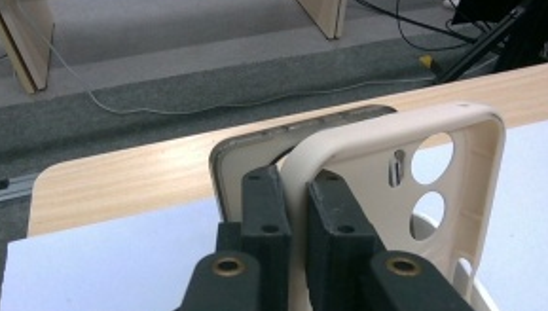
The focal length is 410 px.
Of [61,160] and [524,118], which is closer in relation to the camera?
[524,118]

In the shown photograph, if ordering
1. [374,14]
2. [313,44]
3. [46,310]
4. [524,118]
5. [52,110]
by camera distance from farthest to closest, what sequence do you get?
[374,14], [313,44], [52,110], [524,118], [46,310]

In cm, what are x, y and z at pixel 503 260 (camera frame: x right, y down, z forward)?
(15.2, 7.0, 27.6)

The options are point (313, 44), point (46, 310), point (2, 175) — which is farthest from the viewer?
point (313, 44)

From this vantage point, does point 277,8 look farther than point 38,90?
Yes

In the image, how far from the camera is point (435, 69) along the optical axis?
5.454ft

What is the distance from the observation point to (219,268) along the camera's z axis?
0.07m

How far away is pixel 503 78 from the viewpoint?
0.47 metres

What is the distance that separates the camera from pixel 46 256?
0.28 meters

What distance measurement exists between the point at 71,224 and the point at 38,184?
0.06m

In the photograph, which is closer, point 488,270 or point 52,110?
point 488,270

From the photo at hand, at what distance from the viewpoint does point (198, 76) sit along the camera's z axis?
1.62 meters

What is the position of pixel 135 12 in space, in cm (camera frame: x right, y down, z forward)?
(-68.6, -70.6, 202.8)

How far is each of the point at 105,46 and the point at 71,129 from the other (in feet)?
1.83

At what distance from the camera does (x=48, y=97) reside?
1529mm

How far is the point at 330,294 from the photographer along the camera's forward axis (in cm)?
7.8

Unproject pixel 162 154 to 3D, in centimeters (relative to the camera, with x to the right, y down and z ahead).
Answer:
(-10.4, -0.1, 37.7)

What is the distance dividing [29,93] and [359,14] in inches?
57.80

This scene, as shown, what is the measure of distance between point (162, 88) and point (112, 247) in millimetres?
1373

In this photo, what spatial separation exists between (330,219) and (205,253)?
211 millimetres

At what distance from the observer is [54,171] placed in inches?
14.24

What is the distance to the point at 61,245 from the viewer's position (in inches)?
11.16

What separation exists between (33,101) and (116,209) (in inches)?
56.69
